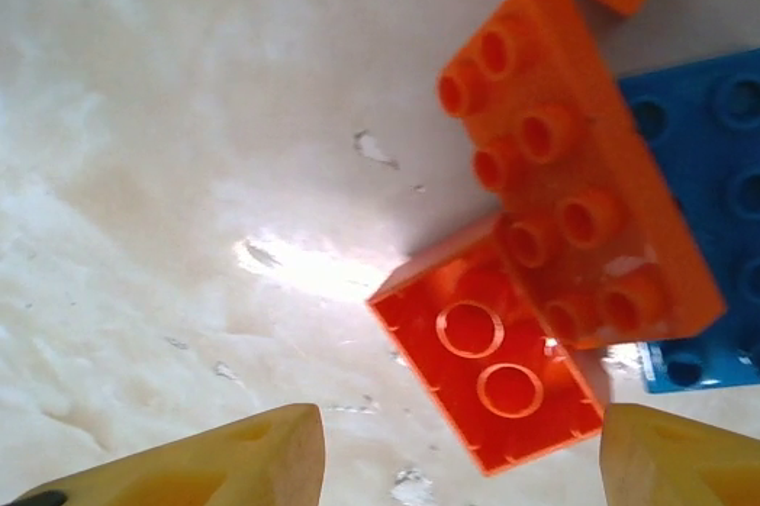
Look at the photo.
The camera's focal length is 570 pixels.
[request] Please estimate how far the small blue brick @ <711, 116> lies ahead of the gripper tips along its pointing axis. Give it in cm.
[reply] about 2.7 centimeters
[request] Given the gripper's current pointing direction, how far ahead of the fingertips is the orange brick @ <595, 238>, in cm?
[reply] about 1.4 centimeters
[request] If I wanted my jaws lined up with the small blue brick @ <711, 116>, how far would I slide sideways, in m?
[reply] right by 0.043 meters
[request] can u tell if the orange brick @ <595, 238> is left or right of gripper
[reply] right
